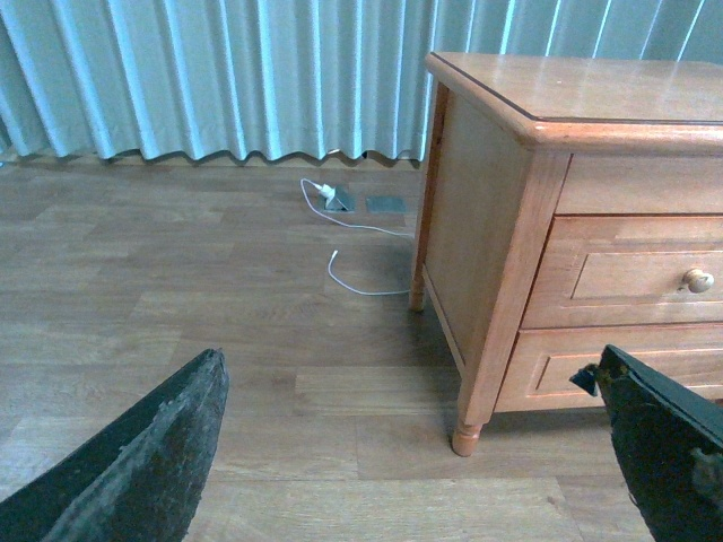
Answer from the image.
Guess how far point (177,334) is from the lens. (in m) Number only.
0.904
What's the range from the camera to point (260,442), in m? Number only.
0.704
From the camera, how far is point (287,120), in m? Number only.
1.619
